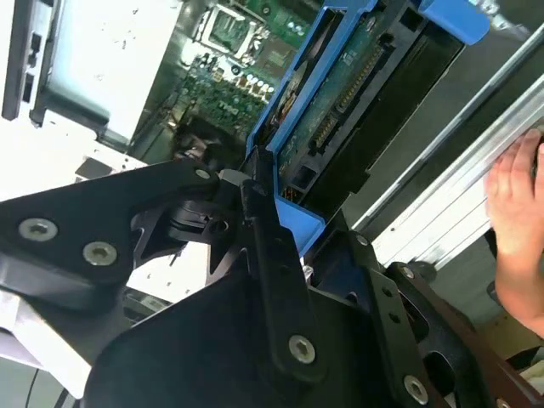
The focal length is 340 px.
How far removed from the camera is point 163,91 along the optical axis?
0.363 meters

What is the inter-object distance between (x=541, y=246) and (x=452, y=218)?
0.136 metres

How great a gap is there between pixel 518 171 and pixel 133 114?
1.606ft

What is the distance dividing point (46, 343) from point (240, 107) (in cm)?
40.0

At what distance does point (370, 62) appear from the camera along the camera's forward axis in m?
0.106

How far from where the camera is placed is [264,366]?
6.2 centimetres

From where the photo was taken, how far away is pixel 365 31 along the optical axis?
4.52 inches

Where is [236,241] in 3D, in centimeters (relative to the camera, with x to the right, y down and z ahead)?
(-1.0, 1.2, 10.1)

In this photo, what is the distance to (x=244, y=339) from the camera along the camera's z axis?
0.223 feet

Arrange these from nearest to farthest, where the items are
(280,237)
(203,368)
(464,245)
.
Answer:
1. (203,368)
2. (280,237)
3. (464,245)

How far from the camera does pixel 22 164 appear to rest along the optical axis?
0.514 m

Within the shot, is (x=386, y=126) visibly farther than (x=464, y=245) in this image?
No

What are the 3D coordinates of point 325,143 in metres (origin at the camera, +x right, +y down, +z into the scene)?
(0.020, -0.021, 0.120)

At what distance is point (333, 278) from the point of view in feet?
0.385

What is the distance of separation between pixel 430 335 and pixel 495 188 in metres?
0.493

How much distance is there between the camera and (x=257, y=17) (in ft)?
1.220

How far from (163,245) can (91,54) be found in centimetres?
24.0

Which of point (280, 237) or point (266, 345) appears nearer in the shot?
point (266, 345)

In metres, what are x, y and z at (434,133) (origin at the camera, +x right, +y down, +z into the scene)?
(0.147, -0.062, 0.301)

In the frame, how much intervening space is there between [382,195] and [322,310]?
0.266 m

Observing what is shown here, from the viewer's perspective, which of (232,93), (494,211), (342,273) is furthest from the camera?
(494,211)

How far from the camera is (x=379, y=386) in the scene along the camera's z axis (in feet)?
0.228

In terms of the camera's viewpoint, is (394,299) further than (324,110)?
No
